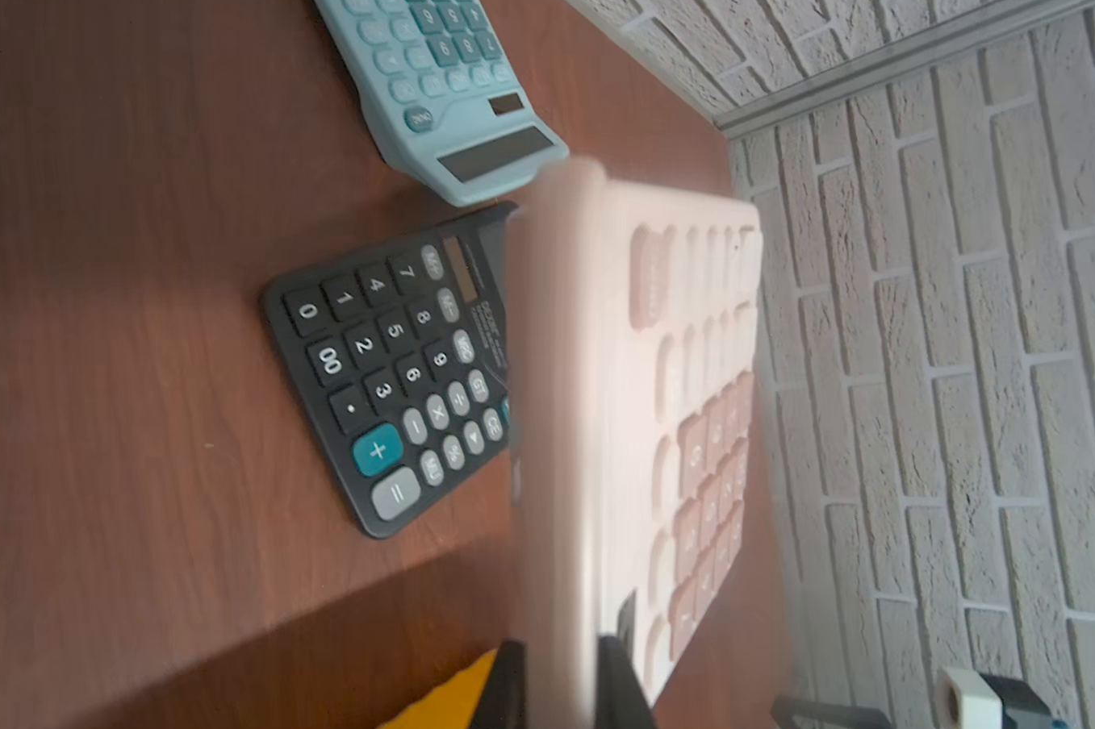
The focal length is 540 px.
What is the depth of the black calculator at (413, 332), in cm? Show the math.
Physical span ≈ 11.8 cm
Opposite edges: (383, 242), (463, 480)
Span in the image = sqrt((463 - 383)^2 + (480 - 242)^2) = 251 px
Depth = focal length * physical span / span in the image = 540 * 11.8 / 251 = 25.4 cm
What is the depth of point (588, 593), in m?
0.071
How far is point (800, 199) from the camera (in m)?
0.740
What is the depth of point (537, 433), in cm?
7.0
